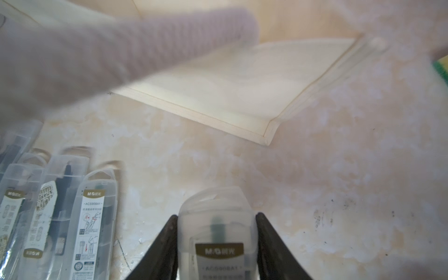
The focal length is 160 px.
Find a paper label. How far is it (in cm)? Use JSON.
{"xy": [83, 265], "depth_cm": 16.2}
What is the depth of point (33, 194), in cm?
17.9
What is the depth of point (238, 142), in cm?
20.4
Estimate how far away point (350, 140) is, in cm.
20.3
